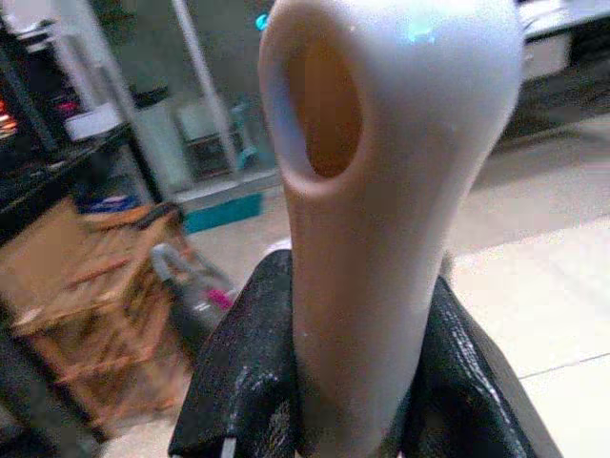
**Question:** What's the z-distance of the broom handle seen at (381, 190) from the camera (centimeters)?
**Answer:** roughly 5.3 cm

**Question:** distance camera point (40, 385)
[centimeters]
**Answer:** roughly 97.4 cm

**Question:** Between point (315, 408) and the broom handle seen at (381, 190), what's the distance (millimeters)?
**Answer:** roughly 37 mm

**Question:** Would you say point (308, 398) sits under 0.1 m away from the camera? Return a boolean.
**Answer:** true

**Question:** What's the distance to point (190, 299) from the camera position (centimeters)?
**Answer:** roughly 117.1 cm

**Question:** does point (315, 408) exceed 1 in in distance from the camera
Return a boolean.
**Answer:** true

